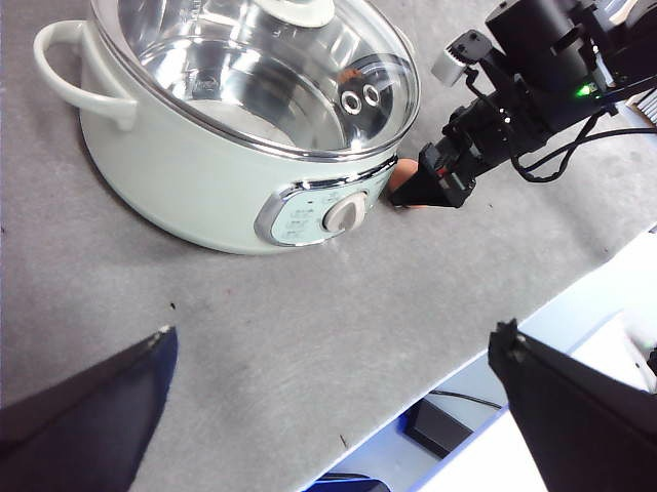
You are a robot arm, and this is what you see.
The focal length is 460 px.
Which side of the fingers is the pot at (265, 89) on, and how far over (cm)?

Left by 7 cm

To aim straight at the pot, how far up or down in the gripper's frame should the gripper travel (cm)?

Up by 6 cm

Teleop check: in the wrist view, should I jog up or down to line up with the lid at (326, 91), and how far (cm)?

Up by 5 cm

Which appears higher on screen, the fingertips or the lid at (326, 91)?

The lid at (326, 91)

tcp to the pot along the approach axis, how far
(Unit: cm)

About 36 cm

